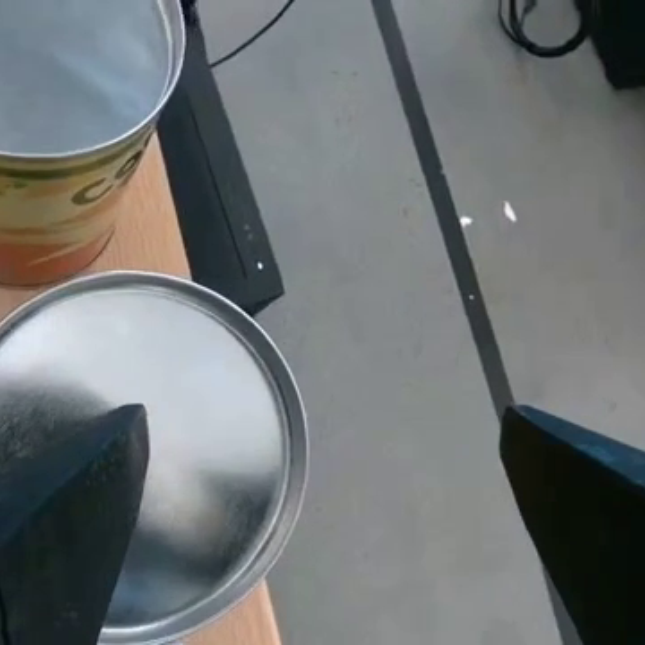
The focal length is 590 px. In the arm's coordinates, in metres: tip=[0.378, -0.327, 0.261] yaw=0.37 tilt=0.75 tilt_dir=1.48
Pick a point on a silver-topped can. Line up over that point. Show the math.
Silver-topped can: at (201, 430)
Where the gripper would land: (287, 438)
Gap right in the image ≈ -0.020 m
Gap up in the image ≈ 0.000 m
Image right, in the arm's axes = (cos(yaw), sin(yaw)) = (cos(0.37), sin(0.37)) = (0.932, 0.362)
Image up, in the arm's axes = (-sin(yaw), cos(yaw)) = (-0.362, 0.932)
Move = gap right × image right + gap up × image up = -0.020 × (0.932, 0.362) + 0.000 × (-0.362, 0.932) = (-0.019, -0.007) m
Goal = tip + move = (0.378, -0.327) + (-0.019, -0.007) = (0.359, -0.334) m
Length of the move = √((-0.019)² + (-0.007)²) = 0.02025 m
Lined up before the move (within 0.02 m)? 0.02025 ≥ 0.02, so no
